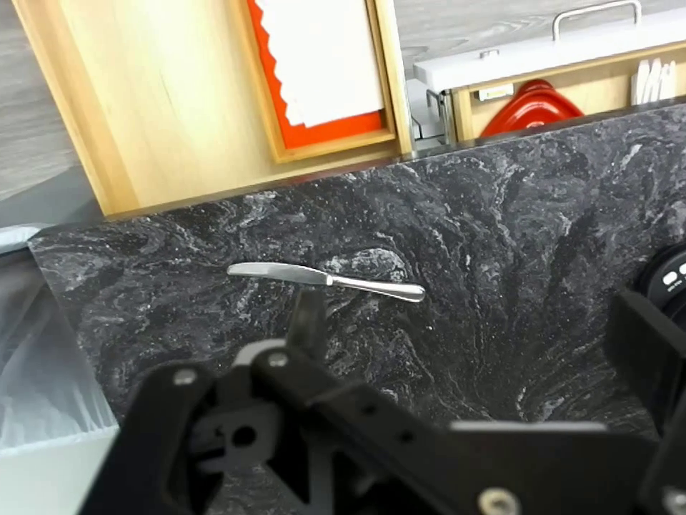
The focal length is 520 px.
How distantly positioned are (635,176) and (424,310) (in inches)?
11.15

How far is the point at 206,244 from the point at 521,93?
1.428 ft

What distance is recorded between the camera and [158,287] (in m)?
0.61

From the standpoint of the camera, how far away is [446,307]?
63.0 cm

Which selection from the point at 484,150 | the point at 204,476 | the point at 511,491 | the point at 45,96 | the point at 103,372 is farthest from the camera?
the point at 45,96

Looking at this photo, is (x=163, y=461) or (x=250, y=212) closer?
(x=163, y=461)

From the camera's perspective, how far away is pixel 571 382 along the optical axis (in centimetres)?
68.1

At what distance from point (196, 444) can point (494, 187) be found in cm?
52.4

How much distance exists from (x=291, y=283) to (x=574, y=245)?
1.095ft

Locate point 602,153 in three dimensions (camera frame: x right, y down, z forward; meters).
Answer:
(0.284, -0.114, 0.560)

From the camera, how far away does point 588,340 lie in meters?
0.66

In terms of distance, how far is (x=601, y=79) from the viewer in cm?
66.7

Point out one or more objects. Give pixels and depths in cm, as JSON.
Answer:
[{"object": "lined bin", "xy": [3, 343], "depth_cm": 103.2}]

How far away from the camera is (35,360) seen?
0.99 m

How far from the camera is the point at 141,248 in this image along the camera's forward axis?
58.8cm

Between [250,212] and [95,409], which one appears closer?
[250,212]

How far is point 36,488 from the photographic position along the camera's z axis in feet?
3.71

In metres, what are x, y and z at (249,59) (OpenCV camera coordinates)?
(-0.110, -0.233, 0.623)
